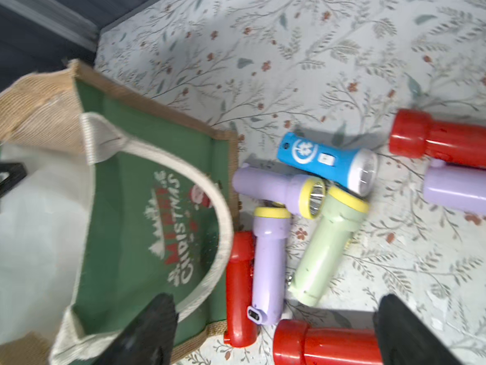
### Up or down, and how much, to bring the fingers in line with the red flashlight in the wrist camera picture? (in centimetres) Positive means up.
-18.7

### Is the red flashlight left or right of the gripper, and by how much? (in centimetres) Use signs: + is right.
+4.6

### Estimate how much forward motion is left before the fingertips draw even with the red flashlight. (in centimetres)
9.5

